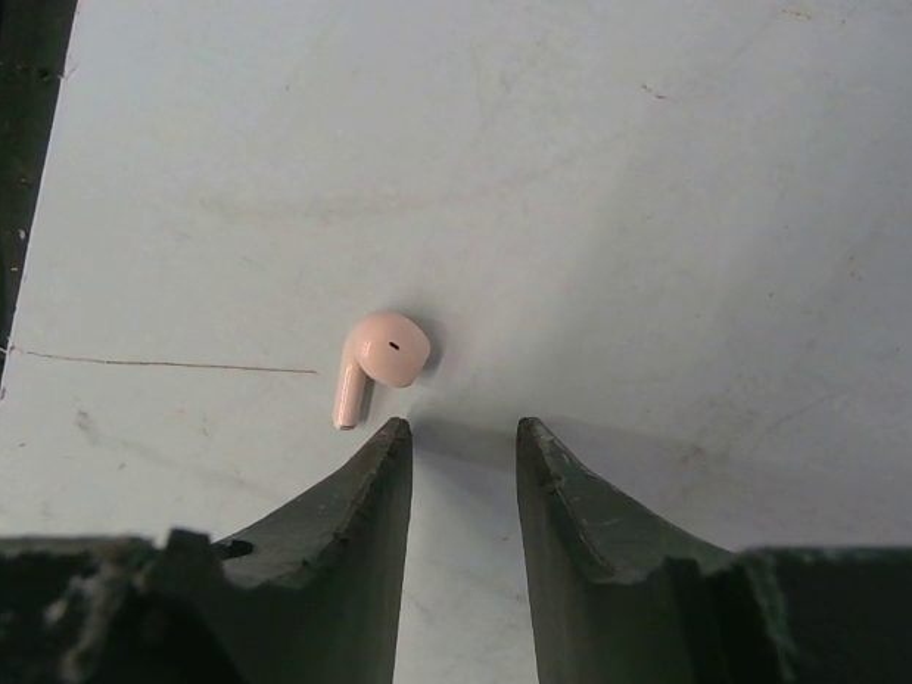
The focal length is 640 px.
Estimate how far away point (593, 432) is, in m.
0.150
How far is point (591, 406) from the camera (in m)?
0.149
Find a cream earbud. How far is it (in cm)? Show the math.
Location: (386, 353)
Edges: (338, 388), (418, 327)
Apparent span = √((418 − 338)² + (388 − 327)²) = 101 px
True span ≈ 2.4 cm
Distance from the camera = focal length × true span / apparent span = 640 × 2.4 / 101 = 15.2 cm
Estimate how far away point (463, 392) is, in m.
0.150
